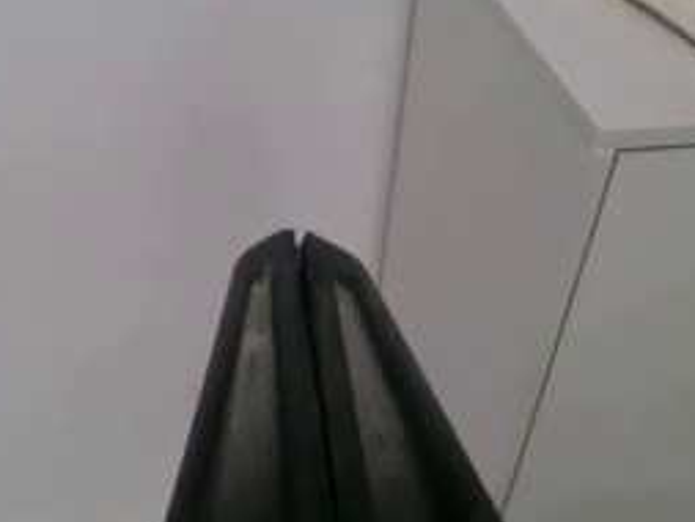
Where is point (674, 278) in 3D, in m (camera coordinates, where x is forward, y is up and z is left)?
(0.430, -0.009, -0.146)

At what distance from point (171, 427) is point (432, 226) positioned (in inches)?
14.84

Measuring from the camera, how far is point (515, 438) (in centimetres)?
50.2

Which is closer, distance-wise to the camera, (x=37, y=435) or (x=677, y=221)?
(x=677, y=221)

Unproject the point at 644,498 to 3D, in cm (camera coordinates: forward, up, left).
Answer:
(55.8, -14.3, -17.4)

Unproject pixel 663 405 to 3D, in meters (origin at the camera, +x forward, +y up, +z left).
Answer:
(0.496, -0.077, -0.163)

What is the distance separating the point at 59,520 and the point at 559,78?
763 mm

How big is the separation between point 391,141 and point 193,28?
180 mm

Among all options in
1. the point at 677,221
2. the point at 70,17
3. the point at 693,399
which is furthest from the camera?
the point at 70,17

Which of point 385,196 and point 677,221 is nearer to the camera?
point 677,221

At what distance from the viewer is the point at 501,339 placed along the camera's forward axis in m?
0.51

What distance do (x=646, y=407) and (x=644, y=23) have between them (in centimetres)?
19.5

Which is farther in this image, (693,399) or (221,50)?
(221,50)

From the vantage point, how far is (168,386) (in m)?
0.84

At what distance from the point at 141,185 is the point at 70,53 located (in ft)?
0.40

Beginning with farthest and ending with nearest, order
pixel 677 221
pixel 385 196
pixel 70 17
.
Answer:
pixel 385 196, pixel 70 17, pixel 677 221

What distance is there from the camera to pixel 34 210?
686 millimetres

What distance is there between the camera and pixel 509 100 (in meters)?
0.48

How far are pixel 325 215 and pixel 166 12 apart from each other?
0.21 m

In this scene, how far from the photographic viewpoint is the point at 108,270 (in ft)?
2.42

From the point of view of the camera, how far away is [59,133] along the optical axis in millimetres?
649

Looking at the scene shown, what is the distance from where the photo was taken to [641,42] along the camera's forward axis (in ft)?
1.45

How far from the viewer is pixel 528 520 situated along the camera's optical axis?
54.4cm
